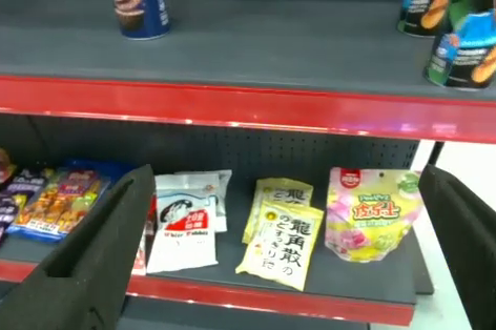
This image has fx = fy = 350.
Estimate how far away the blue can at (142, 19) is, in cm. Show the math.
Physical size ≈ 6.3 cm
Edges: (118, 19), (168, 19)
Size in the image = 168 - 118 = 50 px
Depth = focal length * physical size / size in the image = 350 * 6.3 / 50 = 44.1 cm
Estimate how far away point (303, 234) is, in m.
0.72
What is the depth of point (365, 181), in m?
0.60
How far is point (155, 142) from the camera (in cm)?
83.2
